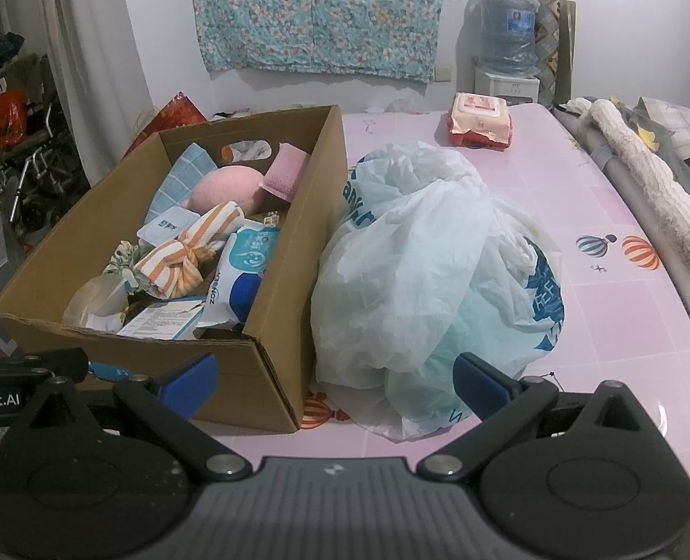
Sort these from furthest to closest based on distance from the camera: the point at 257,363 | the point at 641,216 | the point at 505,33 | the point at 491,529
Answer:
the point at 505,33 > the point at 641,216 > the point at 257,363 > the point at 491,529

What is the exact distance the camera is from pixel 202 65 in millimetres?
1630

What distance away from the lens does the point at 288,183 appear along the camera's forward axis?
0.378 meters

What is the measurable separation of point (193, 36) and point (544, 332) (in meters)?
2.094

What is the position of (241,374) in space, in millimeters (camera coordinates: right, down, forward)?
(-56, 51, 189)

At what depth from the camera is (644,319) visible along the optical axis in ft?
0.856

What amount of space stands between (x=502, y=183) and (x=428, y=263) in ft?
1.186

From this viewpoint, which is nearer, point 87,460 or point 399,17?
point 87,460

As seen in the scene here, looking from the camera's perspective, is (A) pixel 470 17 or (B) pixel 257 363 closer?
(B) pixel 257 363

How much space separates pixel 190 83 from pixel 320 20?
73.1 centimetres

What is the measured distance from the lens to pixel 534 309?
20.1 cm

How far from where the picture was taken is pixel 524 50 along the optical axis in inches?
50.53

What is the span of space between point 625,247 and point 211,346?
0.438 metres

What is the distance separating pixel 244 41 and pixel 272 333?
1.908m

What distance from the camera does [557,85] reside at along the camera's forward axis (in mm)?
1408

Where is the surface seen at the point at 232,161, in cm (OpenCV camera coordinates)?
(-15.8, -16.8, 48.0)

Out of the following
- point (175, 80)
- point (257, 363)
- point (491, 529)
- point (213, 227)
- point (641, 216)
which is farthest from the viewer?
point (175, 80)

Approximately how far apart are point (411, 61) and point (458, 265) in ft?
5.813

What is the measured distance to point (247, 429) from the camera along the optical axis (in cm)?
23.7

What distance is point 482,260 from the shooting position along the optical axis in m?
0.196

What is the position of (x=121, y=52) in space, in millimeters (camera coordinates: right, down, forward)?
(-987, -1032, 1177)

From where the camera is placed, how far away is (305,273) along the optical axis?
0.242 m

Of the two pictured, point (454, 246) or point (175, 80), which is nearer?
point (454, 246)
